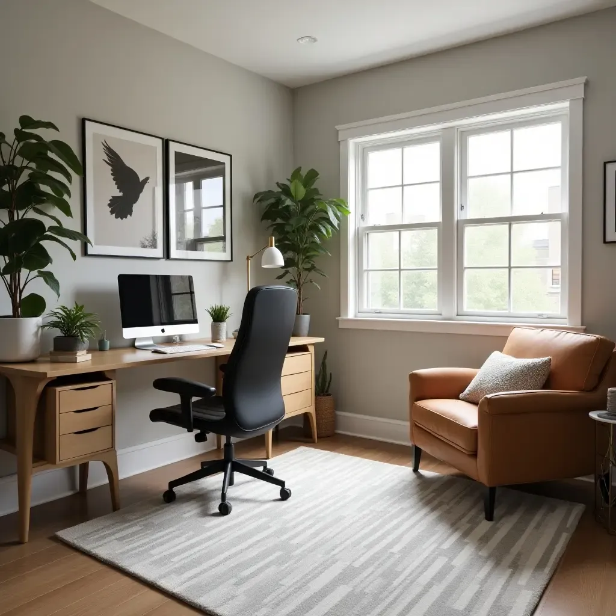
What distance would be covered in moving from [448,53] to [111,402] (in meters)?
3.13

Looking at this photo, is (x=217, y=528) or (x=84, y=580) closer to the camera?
(x=84, y=580)

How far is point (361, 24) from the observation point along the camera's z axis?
139 inches

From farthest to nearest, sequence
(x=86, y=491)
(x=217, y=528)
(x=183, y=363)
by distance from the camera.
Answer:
1. (x=183, y=363)
2. (x=86, y=491)
3. (x=217, y=528)

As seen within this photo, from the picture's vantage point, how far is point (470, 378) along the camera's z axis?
11.2 ft

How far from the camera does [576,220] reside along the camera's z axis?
135 inches

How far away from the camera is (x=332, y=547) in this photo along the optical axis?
2420 millimetres

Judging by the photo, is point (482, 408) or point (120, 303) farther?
point (120, 303)

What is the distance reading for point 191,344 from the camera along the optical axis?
11.2 feet

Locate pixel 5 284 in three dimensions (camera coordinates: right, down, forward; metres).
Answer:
(-1.49, -0.11, 2.79)

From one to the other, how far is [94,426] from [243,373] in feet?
2.48

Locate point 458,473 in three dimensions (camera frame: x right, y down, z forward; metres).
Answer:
(0.90, 0.99, 3.38)

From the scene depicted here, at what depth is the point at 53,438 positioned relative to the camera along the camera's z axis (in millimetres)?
2553

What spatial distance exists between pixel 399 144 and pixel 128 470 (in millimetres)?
2932

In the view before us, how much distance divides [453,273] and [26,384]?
2.74m

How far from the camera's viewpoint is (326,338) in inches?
179

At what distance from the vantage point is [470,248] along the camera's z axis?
394 centimetres

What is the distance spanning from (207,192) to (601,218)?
251cm

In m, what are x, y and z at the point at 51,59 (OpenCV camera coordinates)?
(-1.37, -1.33, 3.03)

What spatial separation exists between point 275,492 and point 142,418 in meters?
1.02

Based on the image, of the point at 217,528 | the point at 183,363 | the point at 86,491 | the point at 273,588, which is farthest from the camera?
the point at 183,363

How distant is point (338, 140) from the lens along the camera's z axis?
4.42 m

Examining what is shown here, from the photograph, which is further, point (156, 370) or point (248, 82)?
point (248, 82)
